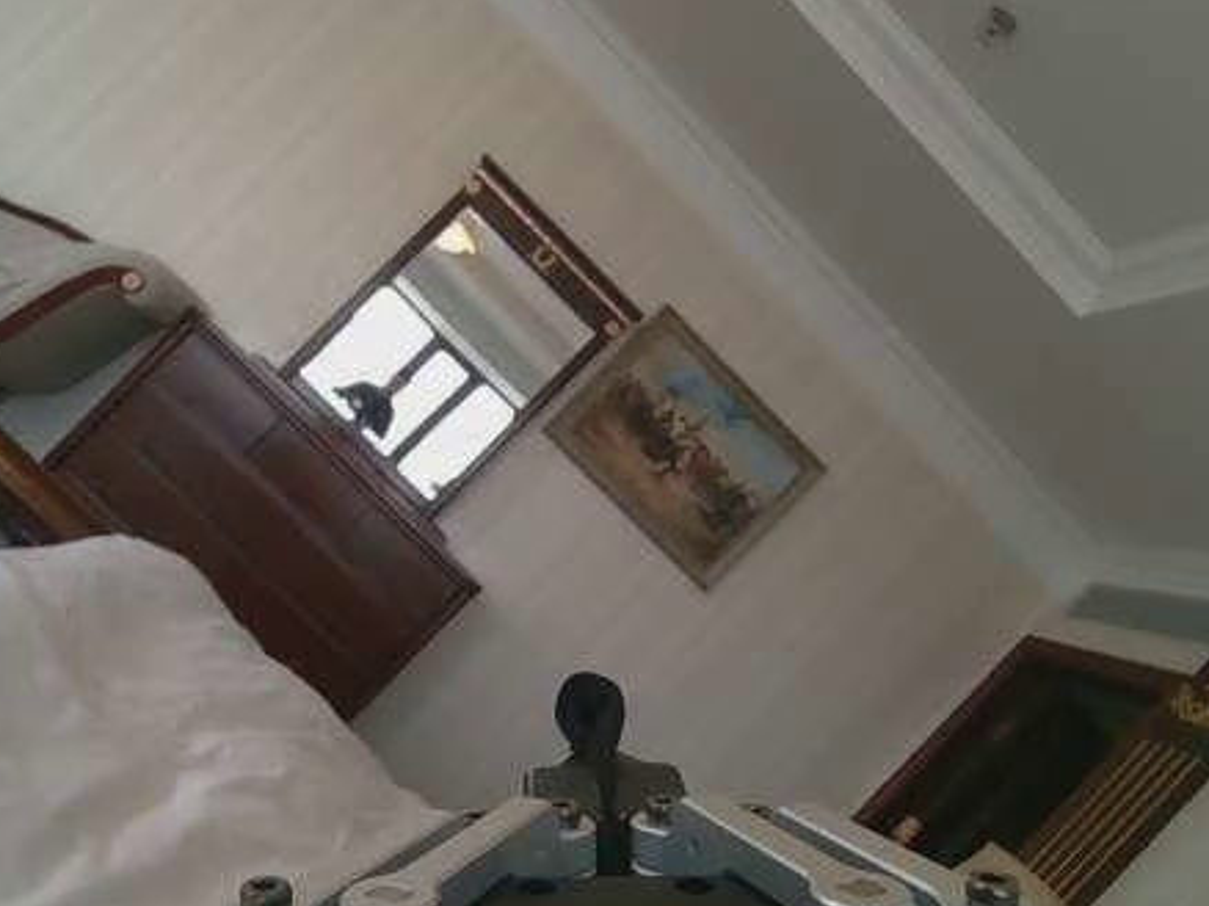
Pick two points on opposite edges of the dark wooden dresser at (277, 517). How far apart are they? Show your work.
True size ≈ 111.9 cm
Endpoints: (119, 387), (426, 639)
Apparent size = √((426 − 119)² + (639 − 387)²) = 397 px
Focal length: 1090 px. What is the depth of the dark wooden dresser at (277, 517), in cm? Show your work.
Depth = focal length × true size ÷ apparent size = 1090 × 111.9 ÷ 397 = 307.2 cm
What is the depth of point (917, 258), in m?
3.247
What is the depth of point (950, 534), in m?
3.831
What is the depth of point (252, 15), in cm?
347.7
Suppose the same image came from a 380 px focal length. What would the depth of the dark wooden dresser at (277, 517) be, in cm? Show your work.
Depth = focal length × true size ÷ apparent size = 380 × 111.9 ÷ 397 = 107.1 cm
